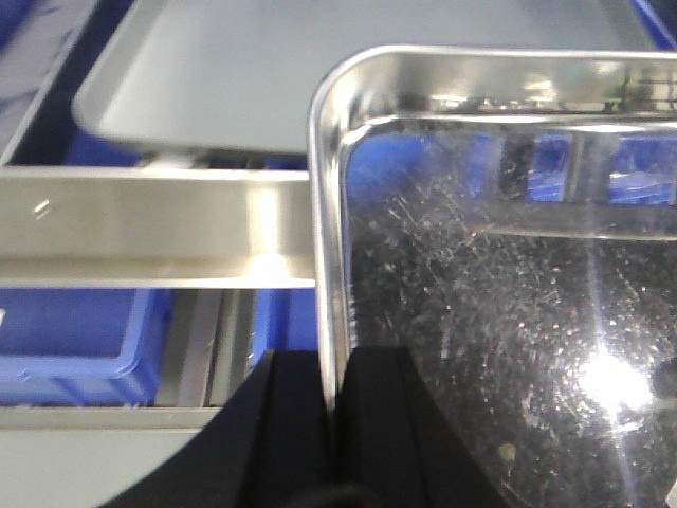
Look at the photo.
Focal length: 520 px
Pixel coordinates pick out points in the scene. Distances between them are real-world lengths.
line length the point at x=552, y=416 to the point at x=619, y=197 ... 0.09 meters
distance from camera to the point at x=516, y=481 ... 0.15 meters
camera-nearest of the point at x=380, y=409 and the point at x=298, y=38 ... The point at x=380, y=409
